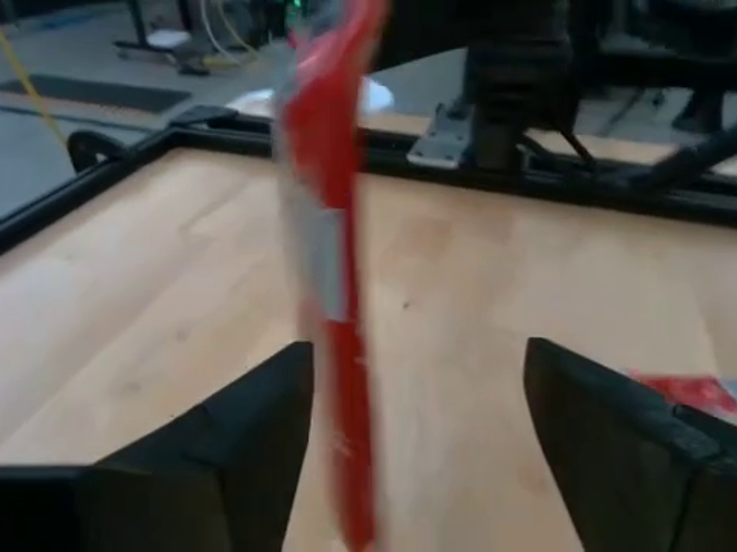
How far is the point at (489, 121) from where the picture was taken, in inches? 18 inches from the camera.
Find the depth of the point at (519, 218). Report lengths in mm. 443 millimeters from the camera.
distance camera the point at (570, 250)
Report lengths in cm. Close to 40 centimeters.
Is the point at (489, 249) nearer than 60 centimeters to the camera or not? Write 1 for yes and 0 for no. 1
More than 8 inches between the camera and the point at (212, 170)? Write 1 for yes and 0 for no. 1
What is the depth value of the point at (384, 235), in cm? Approximately 42 centimeters.
